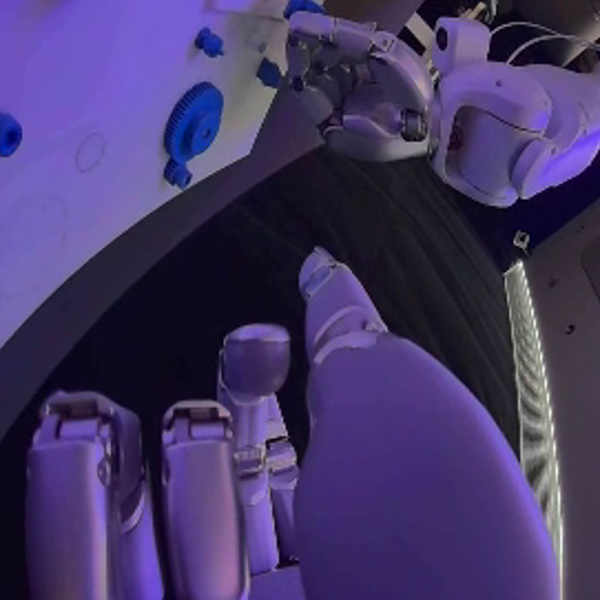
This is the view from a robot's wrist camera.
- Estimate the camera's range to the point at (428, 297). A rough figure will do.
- 126 centimeters.
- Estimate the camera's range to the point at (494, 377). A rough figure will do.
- 141 centimeters.
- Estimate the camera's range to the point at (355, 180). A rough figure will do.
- 134 centimeters.
